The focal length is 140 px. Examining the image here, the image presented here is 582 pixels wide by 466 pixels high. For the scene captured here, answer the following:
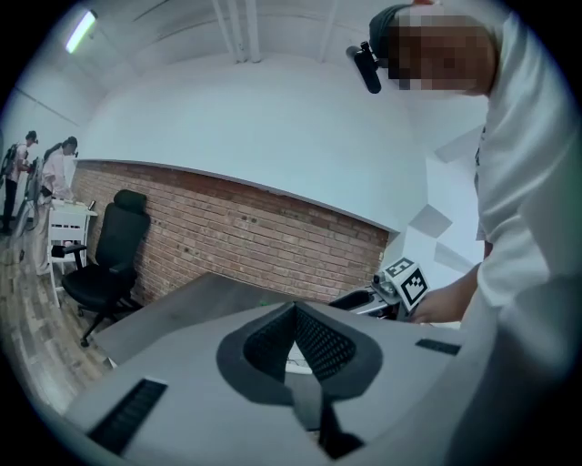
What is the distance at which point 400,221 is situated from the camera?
2.855 feet

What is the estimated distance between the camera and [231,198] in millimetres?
938

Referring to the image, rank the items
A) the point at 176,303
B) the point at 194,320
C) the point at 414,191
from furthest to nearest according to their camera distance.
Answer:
the point at 414,191 > the point at 176,303 > the point at 194,320

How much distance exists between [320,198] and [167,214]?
3.945ft

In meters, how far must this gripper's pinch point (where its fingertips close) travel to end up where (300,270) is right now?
0.884

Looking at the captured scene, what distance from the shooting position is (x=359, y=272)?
99.4 centimetres

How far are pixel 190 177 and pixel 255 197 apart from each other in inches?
22.87

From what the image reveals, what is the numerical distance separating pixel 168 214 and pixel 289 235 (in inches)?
39.76

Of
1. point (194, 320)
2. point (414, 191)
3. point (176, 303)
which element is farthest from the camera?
point (414, 191)

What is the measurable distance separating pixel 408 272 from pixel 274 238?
82.7cm

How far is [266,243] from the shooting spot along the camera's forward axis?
3.122 feet

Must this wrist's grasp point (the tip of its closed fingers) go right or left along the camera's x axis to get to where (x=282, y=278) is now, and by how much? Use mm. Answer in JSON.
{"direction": "left", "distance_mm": 63}

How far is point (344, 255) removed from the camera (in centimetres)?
98.6

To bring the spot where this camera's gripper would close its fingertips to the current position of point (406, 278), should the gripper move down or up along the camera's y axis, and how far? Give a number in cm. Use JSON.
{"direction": "down", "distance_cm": 2.6}

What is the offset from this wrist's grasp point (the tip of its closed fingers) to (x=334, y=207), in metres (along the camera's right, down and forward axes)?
(0.278, -0.219, 0.751)

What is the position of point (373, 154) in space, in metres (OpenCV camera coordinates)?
(0.626, -0.597, 0.858)

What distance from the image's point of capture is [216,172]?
0.800 metres

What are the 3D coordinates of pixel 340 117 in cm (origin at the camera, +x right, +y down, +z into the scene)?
(39.3, -90.1, 84.8)

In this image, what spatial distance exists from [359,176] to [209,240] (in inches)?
45.91

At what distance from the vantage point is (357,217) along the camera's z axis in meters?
0.887

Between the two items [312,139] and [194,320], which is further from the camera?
[312,139]

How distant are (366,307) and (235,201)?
3.177ft

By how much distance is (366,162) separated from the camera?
0.854 metres

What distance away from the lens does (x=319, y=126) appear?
838mm

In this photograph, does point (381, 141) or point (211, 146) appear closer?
point (211, 146)

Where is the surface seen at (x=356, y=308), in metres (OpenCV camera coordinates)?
(0.125, 0.142, 0.228)
